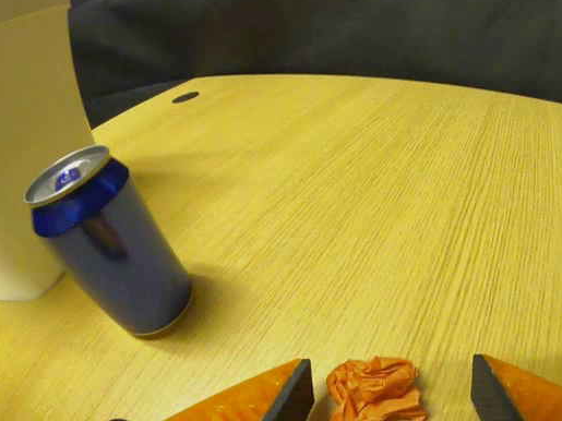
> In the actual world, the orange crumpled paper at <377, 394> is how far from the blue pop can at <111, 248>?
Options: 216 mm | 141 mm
141 mm
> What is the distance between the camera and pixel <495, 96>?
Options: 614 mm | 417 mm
417 mm
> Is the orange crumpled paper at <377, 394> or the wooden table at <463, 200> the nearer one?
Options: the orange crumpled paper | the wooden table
the orange crumpled paper
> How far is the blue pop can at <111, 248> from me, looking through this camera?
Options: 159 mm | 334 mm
159 mm
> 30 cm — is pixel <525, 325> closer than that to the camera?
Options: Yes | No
Yes
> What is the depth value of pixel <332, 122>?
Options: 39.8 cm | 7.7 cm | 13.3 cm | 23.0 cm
39.8 cm
